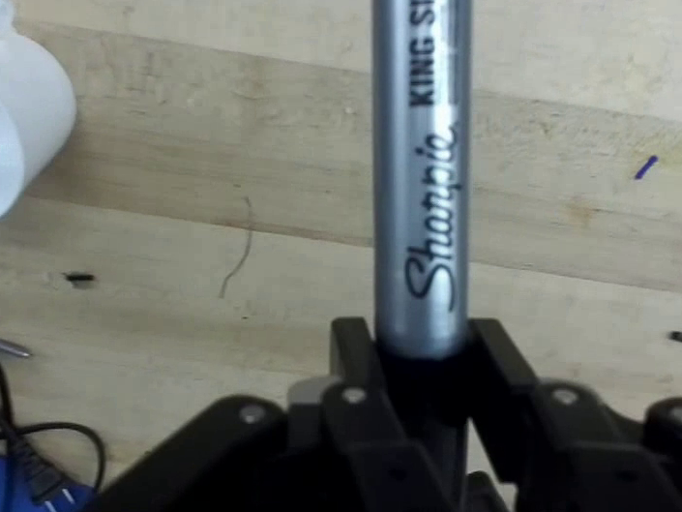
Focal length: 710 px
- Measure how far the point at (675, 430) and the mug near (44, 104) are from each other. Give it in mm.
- Close to 286 millimetres.
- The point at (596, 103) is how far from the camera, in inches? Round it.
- It's about 14 inches away.
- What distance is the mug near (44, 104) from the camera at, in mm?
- About 313 millimetres.
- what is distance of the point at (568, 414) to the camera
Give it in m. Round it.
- Maybe 0.13 metres.
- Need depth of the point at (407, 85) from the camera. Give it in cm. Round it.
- It's 14 centimetres away.
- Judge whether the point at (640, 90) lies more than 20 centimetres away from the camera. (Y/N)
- Y
